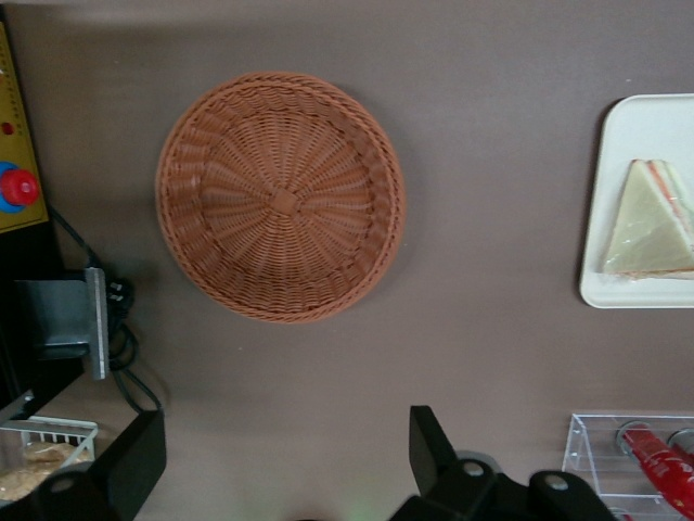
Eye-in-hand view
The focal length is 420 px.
1. Check if point [447, 71] is closer to camera than point [671, 454]. True or false?
True
2. Under 0.2 m from the camera, the tray at [641, 121]? True or false?
False
3. What is the depth value of point [74, 351] in metres?
0.553
4. Compute the depth of point [406, 142] in camera coordinates. Answer in metres.
0.515
5. Work out how far point [69, 151] is from the camera's viewpoint. Answer in metres.
0.536
6. Point [187, 167] is how far from the camera in metres?
0.503
